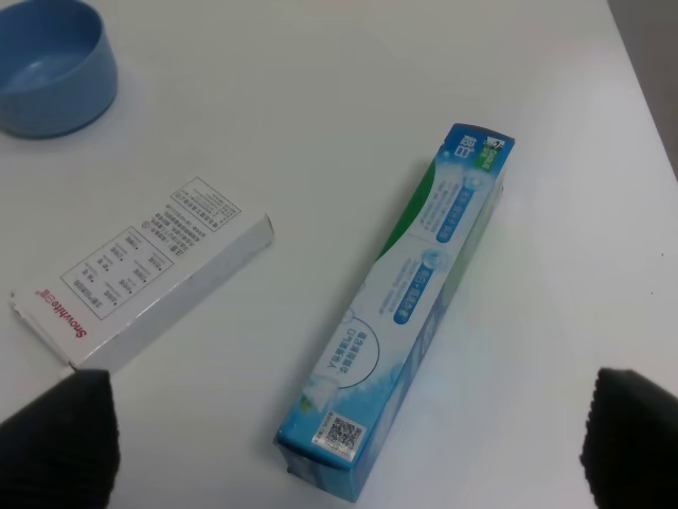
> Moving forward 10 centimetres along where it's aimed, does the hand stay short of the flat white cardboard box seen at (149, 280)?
yes
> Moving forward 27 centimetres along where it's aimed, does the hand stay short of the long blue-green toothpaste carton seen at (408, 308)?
no
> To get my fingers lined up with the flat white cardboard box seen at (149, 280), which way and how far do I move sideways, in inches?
Best guess: 3.9 inches left.
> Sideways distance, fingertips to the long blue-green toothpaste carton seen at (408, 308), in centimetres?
2.7 centimetres right, roughly.
